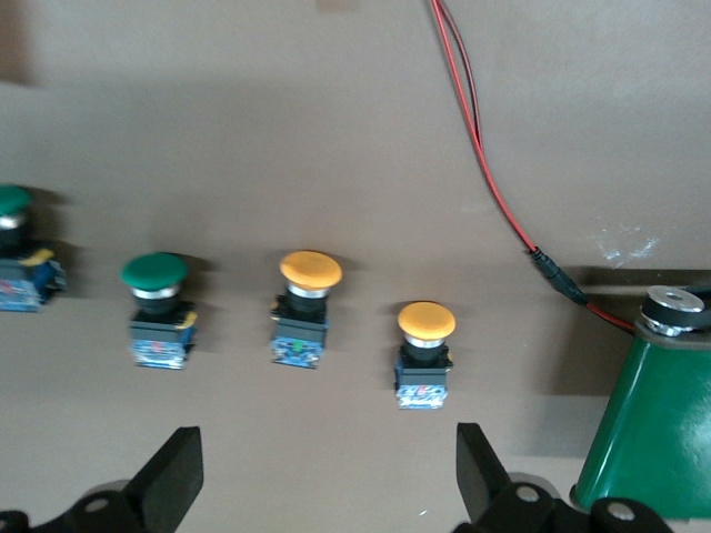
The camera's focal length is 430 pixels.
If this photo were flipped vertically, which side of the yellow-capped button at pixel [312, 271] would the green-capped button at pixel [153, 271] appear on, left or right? left
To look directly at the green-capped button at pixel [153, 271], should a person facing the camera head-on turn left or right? right
